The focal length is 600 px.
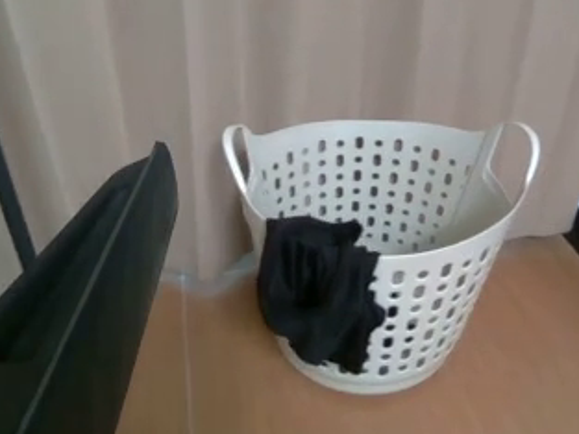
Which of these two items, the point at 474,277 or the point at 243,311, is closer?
the point at 474,277

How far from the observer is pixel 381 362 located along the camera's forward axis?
91.8cm

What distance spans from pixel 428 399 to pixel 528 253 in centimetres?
46.9

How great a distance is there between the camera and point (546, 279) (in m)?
1.207

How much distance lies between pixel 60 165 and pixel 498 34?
738mm

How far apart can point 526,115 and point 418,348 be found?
0.487 metres

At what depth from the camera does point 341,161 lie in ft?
3.642

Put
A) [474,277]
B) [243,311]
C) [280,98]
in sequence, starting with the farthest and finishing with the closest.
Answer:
[243,311] → [280,98] → [474,277]

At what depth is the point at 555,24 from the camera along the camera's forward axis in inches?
38.47

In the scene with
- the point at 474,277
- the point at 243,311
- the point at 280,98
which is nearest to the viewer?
the point at 474,277

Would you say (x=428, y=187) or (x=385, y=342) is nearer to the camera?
(x=385, y=342)

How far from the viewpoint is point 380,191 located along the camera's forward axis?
114.3 centimetres

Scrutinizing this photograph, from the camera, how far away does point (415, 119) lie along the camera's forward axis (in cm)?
106.5

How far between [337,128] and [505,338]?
0.493 metres

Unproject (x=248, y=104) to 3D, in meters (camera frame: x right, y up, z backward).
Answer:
(-0.064, 0.190, -1.026)

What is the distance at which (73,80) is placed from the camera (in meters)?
0.934

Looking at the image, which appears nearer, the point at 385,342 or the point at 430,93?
the point at 385,342

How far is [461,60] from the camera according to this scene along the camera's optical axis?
100.3 cm

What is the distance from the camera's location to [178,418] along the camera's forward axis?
38.38 inches

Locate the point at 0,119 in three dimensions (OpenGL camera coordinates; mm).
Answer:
(-441, 152, -977)

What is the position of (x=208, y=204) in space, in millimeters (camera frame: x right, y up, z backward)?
(-138, 23, -1087)

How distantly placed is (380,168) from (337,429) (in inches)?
18.27

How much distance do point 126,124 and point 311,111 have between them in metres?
0.309
